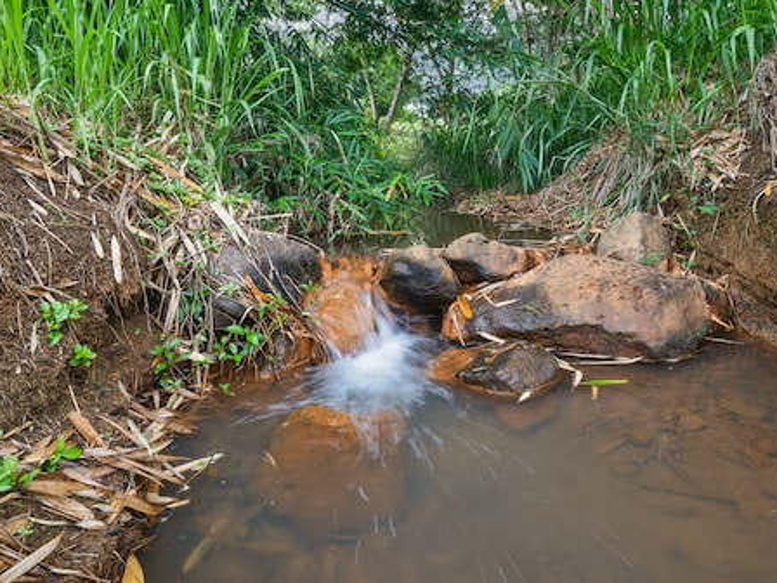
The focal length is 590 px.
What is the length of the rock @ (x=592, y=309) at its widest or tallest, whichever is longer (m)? About 0.571 metres
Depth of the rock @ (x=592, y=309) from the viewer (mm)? About 1292 millimetres
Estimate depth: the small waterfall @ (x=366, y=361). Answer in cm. About 132.8 centimetres
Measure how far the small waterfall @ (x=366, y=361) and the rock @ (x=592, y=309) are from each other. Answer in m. About 0.518 metres
